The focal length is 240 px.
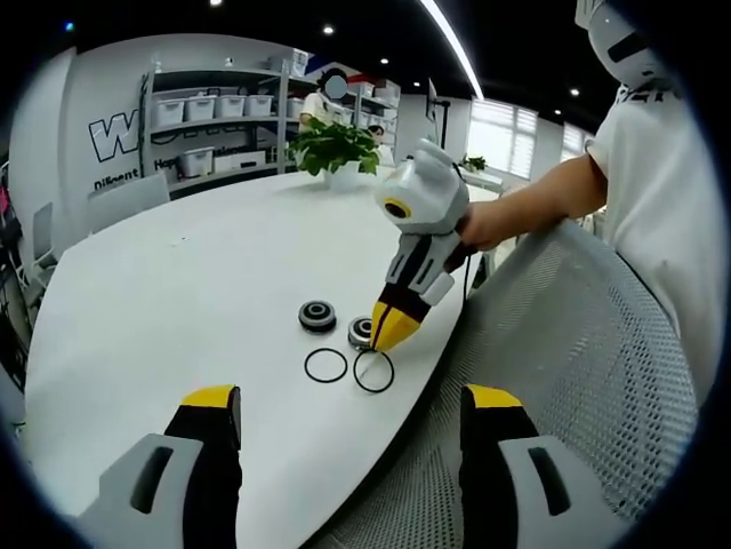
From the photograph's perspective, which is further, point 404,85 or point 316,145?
point 404,85

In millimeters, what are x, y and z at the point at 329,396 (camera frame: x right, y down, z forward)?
(-28, 108, 204)

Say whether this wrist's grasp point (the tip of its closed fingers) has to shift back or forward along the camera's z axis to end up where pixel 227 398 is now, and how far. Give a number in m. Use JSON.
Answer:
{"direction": "back", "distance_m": 0.028}

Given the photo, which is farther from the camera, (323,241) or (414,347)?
(323,241)

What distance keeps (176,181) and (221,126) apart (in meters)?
0.735

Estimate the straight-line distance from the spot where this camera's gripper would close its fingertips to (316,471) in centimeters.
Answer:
10.0

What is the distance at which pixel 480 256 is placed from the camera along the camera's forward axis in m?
0.496

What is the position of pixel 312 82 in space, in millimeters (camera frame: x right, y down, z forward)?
(-575, -2367, 2159)

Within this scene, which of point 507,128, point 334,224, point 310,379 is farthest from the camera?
point 507,128

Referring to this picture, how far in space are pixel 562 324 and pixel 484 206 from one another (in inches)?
5.84

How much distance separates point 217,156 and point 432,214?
267.0cm

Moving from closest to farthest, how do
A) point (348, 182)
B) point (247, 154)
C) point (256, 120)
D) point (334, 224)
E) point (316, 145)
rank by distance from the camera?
point (334, 224)
point (316, 145)
point (348, 182)
point (256, 120)
point (247, 154)

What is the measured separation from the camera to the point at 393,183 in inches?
7.79

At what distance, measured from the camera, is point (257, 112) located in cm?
183.1

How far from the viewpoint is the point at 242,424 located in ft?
0.539

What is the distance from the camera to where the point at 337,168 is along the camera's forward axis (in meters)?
0.857

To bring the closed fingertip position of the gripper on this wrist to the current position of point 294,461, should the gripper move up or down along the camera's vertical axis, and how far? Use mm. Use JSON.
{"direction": "down", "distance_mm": 85}

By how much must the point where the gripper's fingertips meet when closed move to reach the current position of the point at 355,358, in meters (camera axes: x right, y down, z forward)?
(-0.008, 0.025, 0.131)

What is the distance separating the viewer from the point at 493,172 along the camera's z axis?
4.646m

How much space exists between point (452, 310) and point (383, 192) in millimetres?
204

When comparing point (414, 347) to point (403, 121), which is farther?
point (403, 121)

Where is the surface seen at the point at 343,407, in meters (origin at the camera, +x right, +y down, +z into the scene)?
(-0.015, 0.115, 0.195)

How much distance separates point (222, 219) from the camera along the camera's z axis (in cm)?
59.1

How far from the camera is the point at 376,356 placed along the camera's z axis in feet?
0.824

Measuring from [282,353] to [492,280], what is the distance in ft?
1.002

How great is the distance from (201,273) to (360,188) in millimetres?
824

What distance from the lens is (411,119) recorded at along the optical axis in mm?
4789
